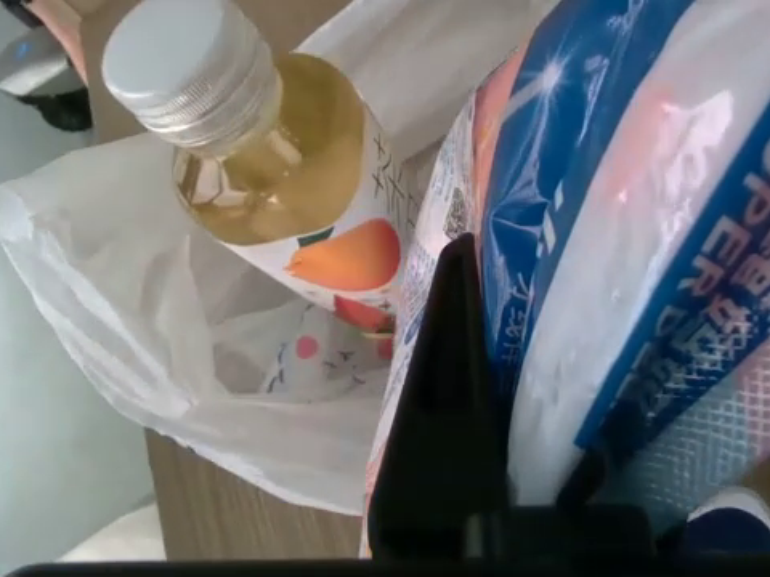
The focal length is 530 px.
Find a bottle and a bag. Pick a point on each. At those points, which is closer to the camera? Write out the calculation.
Bottle: pixel (291, 181), depth ≈ 14.8 cm
Bag: pixel (198, 371), depth ≈ 20.1 cm
Depths: 14.8 < 20.1
Answer: bottle
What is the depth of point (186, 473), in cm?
28.1
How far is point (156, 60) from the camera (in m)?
0.128
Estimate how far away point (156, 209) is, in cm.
27.0
